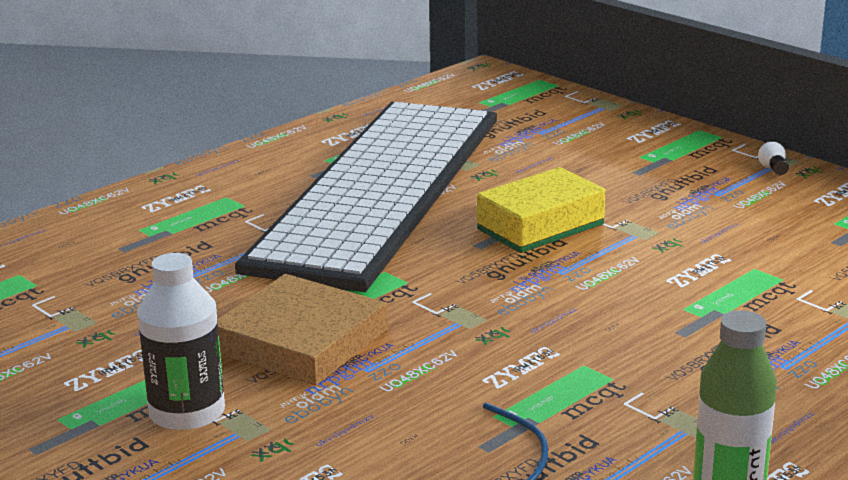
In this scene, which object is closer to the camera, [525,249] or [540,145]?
[525,249]

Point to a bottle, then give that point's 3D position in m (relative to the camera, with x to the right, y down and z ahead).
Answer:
(736,403), at (0.210, 0.110, 1.009)

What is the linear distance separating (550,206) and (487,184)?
0.156 metres

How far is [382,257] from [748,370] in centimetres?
47.4

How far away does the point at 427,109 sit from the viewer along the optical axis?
1.727 meters

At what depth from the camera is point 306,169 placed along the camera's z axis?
1620mm

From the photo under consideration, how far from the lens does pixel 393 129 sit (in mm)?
1673

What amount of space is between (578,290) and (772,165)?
33.0 cm

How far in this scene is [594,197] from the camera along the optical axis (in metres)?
1.461

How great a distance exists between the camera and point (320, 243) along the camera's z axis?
142.2 centimetres

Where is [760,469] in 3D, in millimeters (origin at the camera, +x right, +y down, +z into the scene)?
(233, 159, 1038)

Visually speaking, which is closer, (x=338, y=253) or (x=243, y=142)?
(x=338, y=253)

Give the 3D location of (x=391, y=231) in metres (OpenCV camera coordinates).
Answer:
(-0.031, -0.008, 1.440)

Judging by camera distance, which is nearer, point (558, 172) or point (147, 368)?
point (147, 368)

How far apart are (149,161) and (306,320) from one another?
8.743 feet

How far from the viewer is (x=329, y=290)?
1311 mm

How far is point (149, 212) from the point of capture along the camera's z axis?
1.528 m

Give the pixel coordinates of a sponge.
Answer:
[540, 209]

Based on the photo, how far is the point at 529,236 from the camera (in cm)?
142.7
